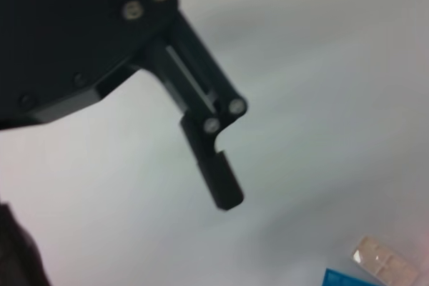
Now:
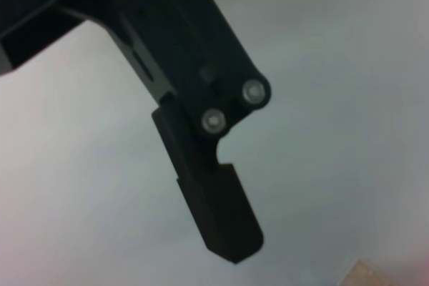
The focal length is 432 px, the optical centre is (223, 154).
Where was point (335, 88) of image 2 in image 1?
[348, 96]
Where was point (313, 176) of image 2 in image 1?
[329, 170]
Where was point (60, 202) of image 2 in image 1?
[134, 197]
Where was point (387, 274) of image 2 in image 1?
[391, 248]
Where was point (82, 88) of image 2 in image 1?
[147, 109]
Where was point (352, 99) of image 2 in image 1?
[362, 105]
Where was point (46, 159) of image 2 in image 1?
[123, 165]
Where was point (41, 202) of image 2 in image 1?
[120, 198]
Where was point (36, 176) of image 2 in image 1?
[115, 178]
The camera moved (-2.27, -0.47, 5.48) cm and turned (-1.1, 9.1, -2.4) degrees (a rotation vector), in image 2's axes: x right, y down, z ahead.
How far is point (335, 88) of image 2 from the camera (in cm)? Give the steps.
Match in image 1: (348, 96)
Lens distortion: small
With the camera's turn undone = (348, 96) rotated by (1.1, -9.1, 2.4) degrees = (279, 93)
Parallax in x = 279 - 335 = -56 px
Pixels from centre = 279 - 223 = 56 px
Depth = (focal length · move right - pixels from centre · move ahead) / parallax = (432 · (-2.27) - 56 · 5.48) / (-56) = (-980.64 - 306.88) / (-56) = -1287.52 / (-56) = 23.0 cm
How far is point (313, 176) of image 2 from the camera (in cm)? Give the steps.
Match in image 1: (329, 170)
Lens distortion: small
With the camera's turn undone = (329, 170) rotated by (1.1, -9.1, 2.4) degrees = (258, 164)
Parallax in x = 258 - 313 = -55 px
Pixels from centre = 258 - 223 = 35 px
Depth = (focal length · move right - pixels from centre · move ahead) / parallax = (432 · (-2.27) - 35 · 5.48) / (-55) = (-980.64 - 191.8) / (-55) = -1172.44 / (-55) = 21.3 cm
